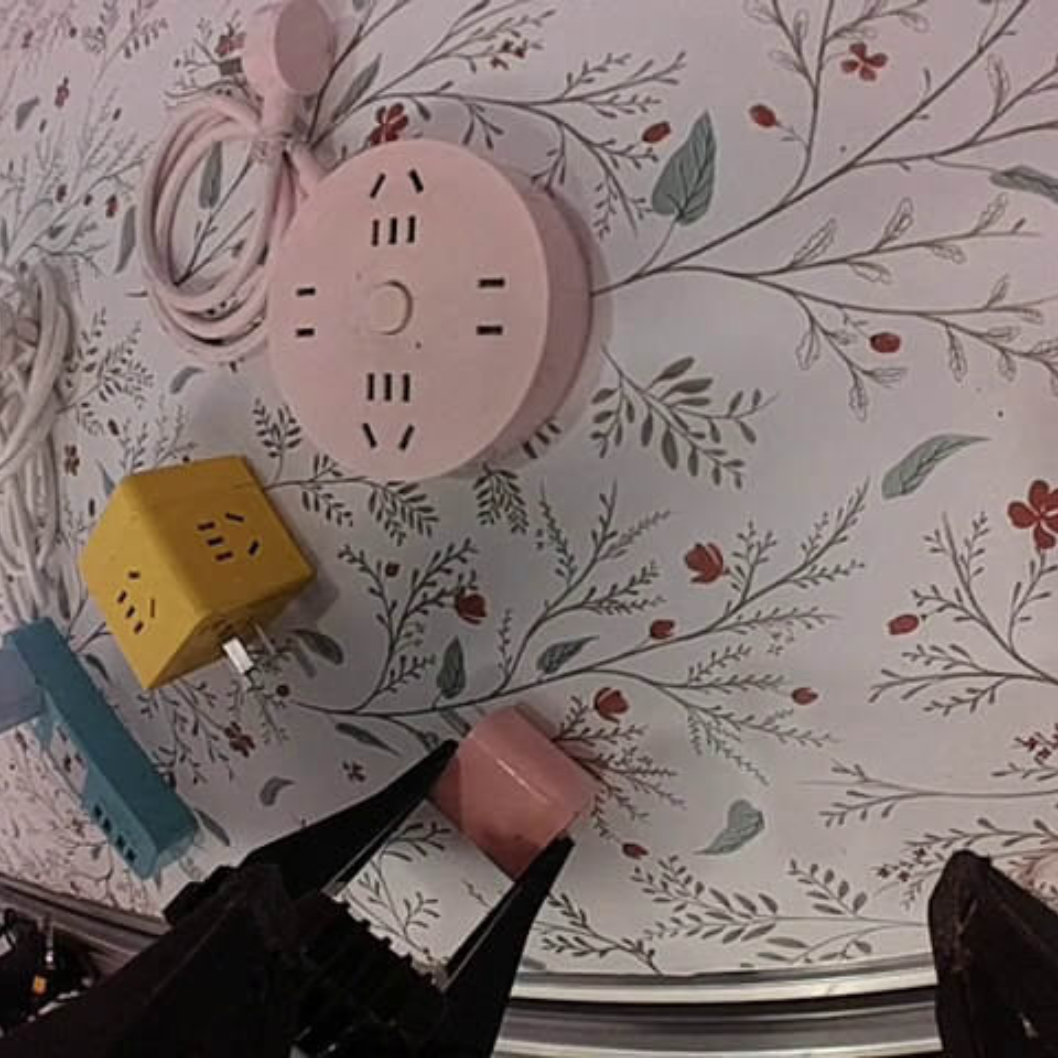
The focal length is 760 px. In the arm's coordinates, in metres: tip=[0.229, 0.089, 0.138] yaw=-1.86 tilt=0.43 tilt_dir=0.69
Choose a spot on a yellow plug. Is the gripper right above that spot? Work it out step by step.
Yellow plug: at (190, 563)
Spot straight below the gripper: (768, 620)
Gap right in the picture ≈ -0.175 m
Gap up in the picture ≈ 0.017 m
Picture right, in the arm's axes = (cos(yaw), sin(yaw)) = (cos(-1.86), sin(-1.86)) = (-0.285, -0.958)
Picture up, in the arm's axes = (-sin(yaw), cos(yaw)) = (0.958, -0.285)
Move = gap right × picture right + gap up × picture up = -0.175 × (-0.285, -0.958) + 0.017 × (0.958, -0.285) = (0.066, 0.163) m
Goal = tip + move = (0.229, 0.089) + (0.066, 0.163) = (0.295, 0.252) m
Distance to move = √(0.066² + 0.163²) = 0.176 m
Lined up (within 0.02 m)? 0.176 ≥ 0.02, so no
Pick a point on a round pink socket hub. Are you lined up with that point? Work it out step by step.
Round pink socket hub: at (430, 276)
Spot straight below the gripper: (768, 620)
Gap right in the picture ≈ -0.088 m
Gap up in the picture ≈ 0.099 m
Picture right, in the arm's axes = (cos(yaw), sin(yaw)) = (cos(-1.86), sin(-1.86)) = (-0.285, -0.958)
Picture up, in the arm's axes = (-sin(yaw), cos(yaw)) = (0.958, -0.285)
Move = gap right × picture right + gap up × picture up = -0.088 × (-0.285, -0.958) + 0.099 × (0.958, -0.285) = (0.120, 0.056) m
Goal = tip + move = (0.229, 0.089) + (0.120, 0.056) = (0.349, 0.145) m
Distance to move = √(0.120² + 0.056²) = 0.132 m
Lined up (within 0.02 m)? 0.132 ≥ 0.02, so no
